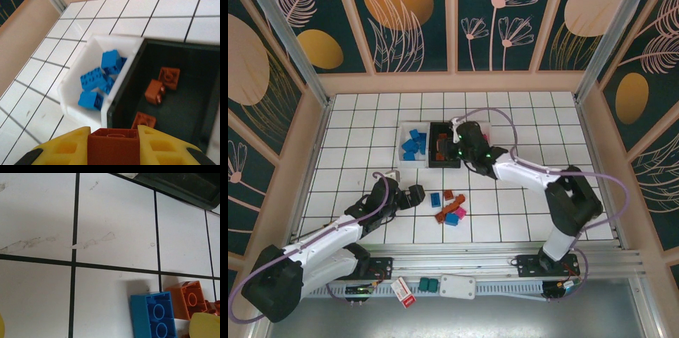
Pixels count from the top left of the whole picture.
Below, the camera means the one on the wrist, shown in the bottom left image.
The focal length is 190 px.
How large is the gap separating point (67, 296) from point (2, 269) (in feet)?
0.170

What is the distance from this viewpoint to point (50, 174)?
15.8cm

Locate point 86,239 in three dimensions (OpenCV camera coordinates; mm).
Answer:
(-22, -14, 166)

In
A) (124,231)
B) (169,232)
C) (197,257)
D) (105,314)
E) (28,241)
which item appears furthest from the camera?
(197,257)

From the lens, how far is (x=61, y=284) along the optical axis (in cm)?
14.7

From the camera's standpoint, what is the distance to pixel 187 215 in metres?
0.257

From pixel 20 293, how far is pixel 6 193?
2.99 inches

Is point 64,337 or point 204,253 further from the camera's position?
point 204,253

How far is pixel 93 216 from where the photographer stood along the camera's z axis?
17.6 cm

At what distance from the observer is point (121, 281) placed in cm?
18.0

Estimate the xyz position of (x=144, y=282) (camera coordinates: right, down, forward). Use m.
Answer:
(0.035, 0.028, 0.195)

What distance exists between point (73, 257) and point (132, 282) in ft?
0.214

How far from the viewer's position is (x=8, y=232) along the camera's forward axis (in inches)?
5.19

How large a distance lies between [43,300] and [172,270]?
14.8 centimetres

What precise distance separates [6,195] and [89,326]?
0.122 meters

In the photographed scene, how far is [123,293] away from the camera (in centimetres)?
17.8

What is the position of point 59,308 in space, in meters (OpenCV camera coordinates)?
(-0.039, 0.041, 0.143)

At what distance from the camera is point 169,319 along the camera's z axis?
0.173 meters

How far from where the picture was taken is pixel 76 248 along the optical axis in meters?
0.160

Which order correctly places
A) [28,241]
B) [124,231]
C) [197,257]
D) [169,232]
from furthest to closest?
[197,257] → [169,232] → [124,231] → [28,241]

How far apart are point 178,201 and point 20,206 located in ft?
0.643

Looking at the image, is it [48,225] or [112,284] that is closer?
[48,225]

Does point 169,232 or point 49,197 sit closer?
point 49,197
